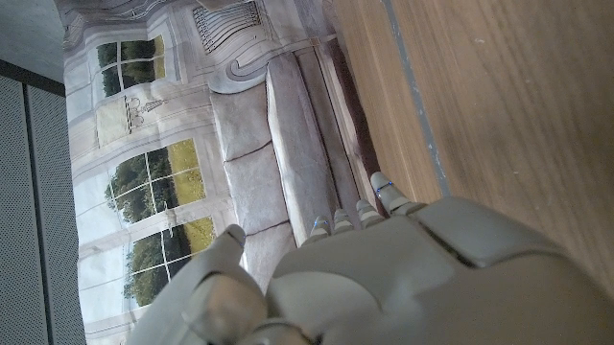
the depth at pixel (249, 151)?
21.8 in

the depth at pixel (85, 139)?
24.0 in

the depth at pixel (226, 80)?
23.5 in

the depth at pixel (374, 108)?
16.7 in

